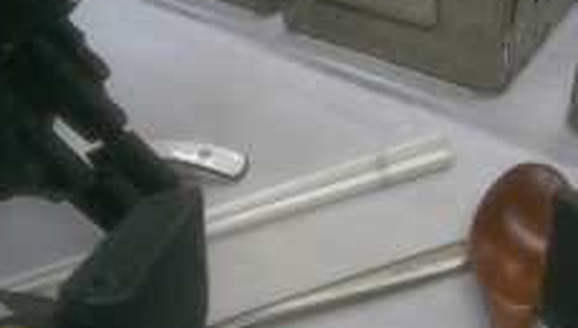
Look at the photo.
> What's the length of the vector from the white ceramic spoon handle located at <200, 157> to the wooden spoon located at <508, 248>?
Options: 15 cm | 8 cm | 5 cm
15 cm
> Could you estimate how far the white ceramic spoon handle located at <200, 157> is from the camera?
Options: 42 cm | 28 cm
28 cm
> Estimate the distance from the camera to the wooden spoon located at <508, 248>.
Options: 20 cm | 31 cm | 13 cm
20 cm
> Could you estimate how far pixel <374, 253> is from the camera?
Options: 2 cm | 10 cm | 5 cm | 23 cm
23 cm
> What distance is pixel <177, 203> from the camera at?
Options: 3 cm | 2 cm | 9 cm | 6 cm
9 cm
> Please tell me the depth of pixel <306, 112> as seen from the camera.
Options: 90 cm | 30 cm | 52 cm | 155 cm
30 cm
> camera to pixel <359, 41> distance pls
Options: 47 cm | 71 cm | 32 cm
32 cm
> Say which is nearer to the lens: pixel <301, 142> or pixel <465, 198>.
Options: pixel <465, 198> | pixel <301, 142>
pixel <465, 198>
